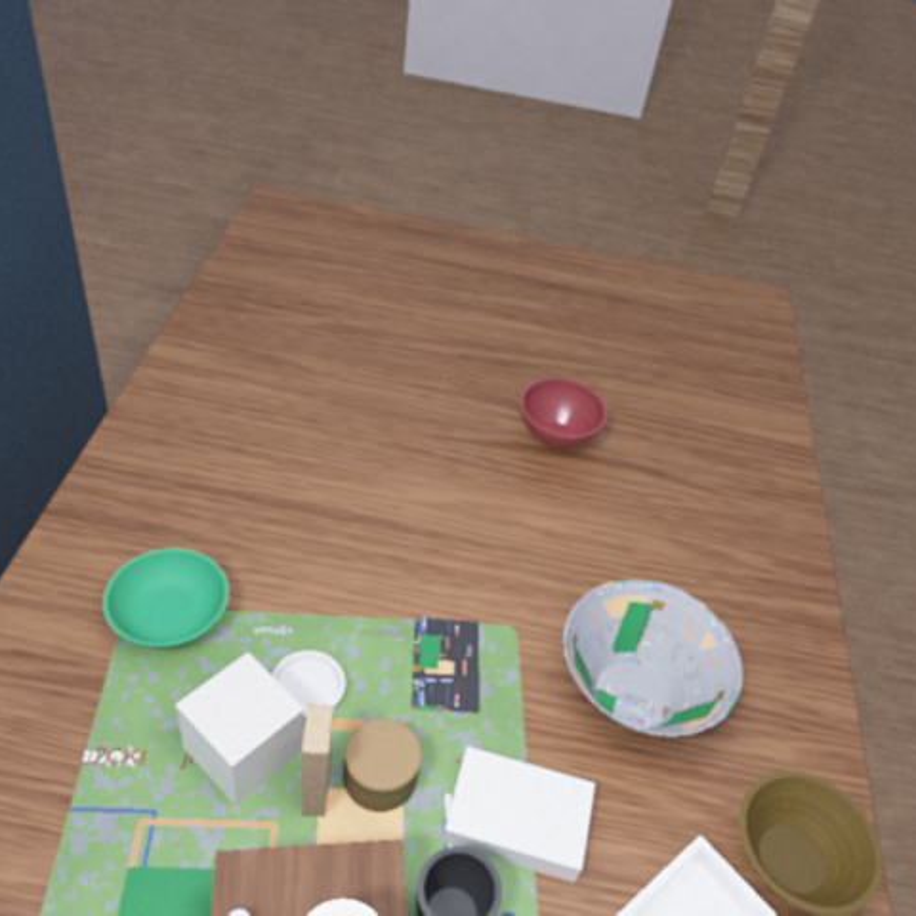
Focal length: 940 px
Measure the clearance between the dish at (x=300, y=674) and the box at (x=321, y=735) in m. about 0.038 m
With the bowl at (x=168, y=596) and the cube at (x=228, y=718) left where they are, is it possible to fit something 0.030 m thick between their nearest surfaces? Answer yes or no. yes
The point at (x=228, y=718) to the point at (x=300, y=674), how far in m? about 0.101 m
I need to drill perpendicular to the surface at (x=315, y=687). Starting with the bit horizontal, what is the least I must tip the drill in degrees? about 90°
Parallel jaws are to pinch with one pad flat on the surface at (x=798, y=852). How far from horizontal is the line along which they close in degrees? about 90°
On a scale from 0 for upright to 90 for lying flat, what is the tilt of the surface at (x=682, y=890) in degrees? about 90°
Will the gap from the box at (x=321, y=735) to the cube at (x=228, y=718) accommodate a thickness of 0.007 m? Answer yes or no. yes
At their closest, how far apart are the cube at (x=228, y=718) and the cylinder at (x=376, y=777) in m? about 0.033 m
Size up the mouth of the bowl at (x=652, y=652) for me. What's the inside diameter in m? about 0.135 m
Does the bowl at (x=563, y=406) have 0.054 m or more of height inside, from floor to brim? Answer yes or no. no
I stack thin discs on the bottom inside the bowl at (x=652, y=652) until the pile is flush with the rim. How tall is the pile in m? about 0.062 m
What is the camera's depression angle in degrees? about 45°
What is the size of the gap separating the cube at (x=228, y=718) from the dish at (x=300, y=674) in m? about 0.006 m
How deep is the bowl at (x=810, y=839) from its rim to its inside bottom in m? about 0.033 m
